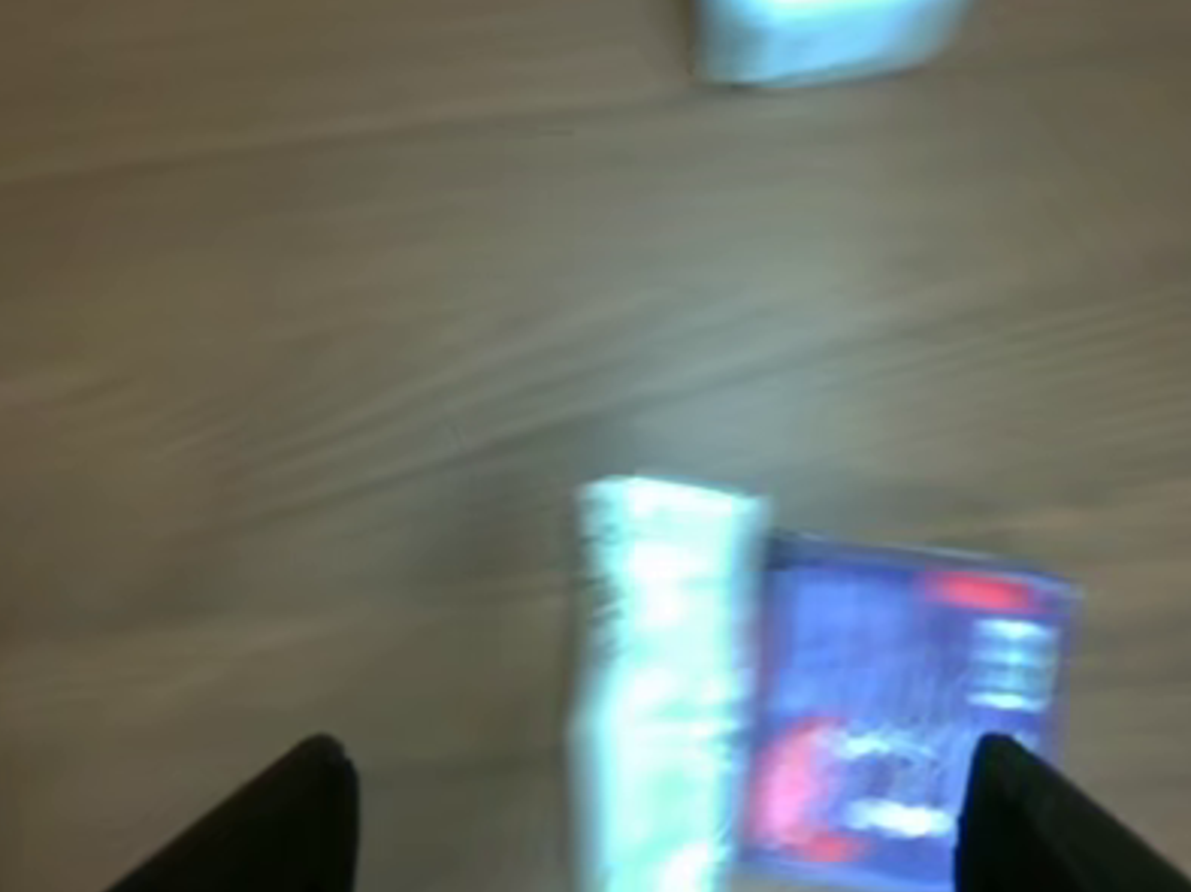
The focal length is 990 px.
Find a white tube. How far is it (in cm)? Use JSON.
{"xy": [672, 533], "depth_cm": 40.8}
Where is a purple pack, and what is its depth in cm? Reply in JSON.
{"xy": [914, 636], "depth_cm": 38.3}
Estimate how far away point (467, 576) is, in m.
0.435
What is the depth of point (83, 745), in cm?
42.1
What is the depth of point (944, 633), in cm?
38.3
